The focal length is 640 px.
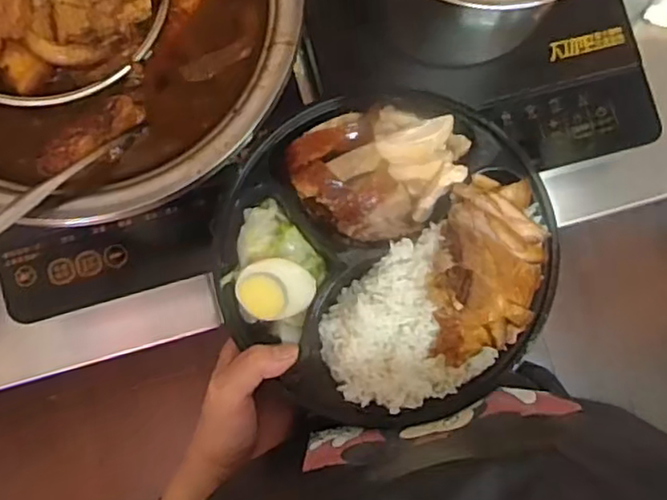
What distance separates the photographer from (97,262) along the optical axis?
53.8 centimetres

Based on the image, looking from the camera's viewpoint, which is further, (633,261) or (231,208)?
(633,261)

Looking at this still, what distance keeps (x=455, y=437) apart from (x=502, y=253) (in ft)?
0.377

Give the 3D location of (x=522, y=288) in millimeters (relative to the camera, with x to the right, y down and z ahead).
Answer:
(113, 23, 381)

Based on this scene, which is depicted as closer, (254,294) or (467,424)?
(467,424)

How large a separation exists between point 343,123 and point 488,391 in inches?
7.36

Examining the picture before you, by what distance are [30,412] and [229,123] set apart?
124.7 centimetres

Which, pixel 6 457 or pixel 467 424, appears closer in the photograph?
pixel 467 424

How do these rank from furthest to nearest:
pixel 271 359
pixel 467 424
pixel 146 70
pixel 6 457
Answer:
pixel 6 457 > pixel 146 70 > pixel 271 359 > pixel 467 424

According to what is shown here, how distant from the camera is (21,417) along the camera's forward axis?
4.683 feet

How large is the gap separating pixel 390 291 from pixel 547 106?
28.2cm

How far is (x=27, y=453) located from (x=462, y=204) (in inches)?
54.84

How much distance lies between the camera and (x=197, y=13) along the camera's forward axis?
45.4cm

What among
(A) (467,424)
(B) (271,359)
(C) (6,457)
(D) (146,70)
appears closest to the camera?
(A) (467,424)

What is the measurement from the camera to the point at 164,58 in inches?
17.60

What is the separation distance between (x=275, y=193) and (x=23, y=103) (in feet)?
0.592

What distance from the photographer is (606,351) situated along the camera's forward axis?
1.547 meters

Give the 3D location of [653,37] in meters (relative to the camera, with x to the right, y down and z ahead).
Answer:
(0.337, -0.224, 0.670)

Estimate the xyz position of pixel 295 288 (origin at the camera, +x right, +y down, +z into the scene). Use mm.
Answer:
(-23, 24, 392)

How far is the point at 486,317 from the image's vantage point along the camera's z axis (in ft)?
1.217

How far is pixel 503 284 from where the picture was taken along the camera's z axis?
0.377 m

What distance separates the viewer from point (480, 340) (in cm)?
37.4

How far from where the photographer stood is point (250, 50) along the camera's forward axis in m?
0.454
